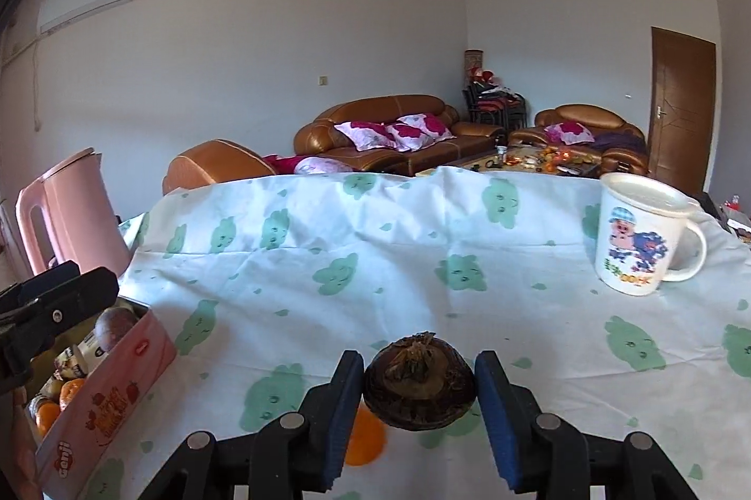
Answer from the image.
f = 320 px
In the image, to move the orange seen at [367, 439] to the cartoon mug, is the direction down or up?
Up.
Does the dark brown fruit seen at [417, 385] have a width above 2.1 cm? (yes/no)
Yes.
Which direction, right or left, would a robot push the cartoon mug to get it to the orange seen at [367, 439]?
Left.
